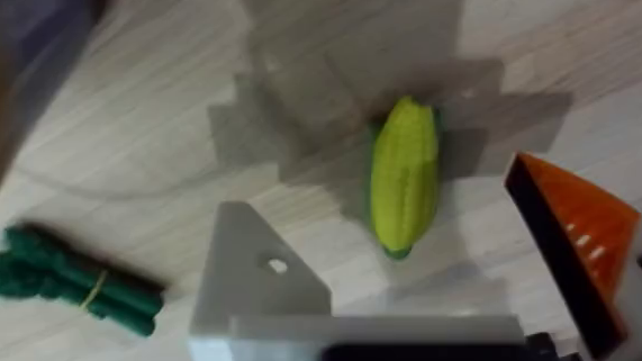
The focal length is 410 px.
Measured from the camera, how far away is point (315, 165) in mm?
209

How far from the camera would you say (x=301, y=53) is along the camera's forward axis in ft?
0.591

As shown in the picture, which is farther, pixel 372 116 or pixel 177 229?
pixel 177 229

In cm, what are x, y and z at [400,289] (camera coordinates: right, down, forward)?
(5.1, 6.9, 26.2)

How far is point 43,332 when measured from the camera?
25.0cm

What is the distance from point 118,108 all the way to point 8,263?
0.339 feet

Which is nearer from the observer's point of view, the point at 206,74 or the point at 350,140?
the point at 206,74

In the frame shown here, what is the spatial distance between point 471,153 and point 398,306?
11.5cm

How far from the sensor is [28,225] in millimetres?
210

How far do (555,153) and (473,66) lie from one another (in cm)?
7.3

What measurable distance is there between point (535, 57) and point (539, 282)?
0.507 feet

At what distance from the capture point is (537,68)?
0.194 meters

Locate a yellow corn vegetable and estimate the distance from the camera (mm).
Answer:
(404,177), 186 mm

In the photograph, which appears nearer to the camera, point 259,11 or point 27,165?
point 259,11

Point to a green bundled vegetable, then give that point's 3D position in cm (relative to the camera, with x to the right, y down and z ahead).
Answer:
(69,285), at (-13.6, 5.6, 22.0)

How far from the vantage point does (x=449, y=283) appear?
0.865 feet

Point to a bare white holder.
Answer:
(261, 290)

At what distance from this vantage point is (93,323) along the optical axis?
250 millimetres

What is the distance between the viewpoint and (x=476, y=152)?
214 mm

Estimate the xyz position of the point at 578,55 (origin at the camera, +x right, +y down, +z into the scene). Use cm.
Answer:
(12.1, -5.9, 19.3)
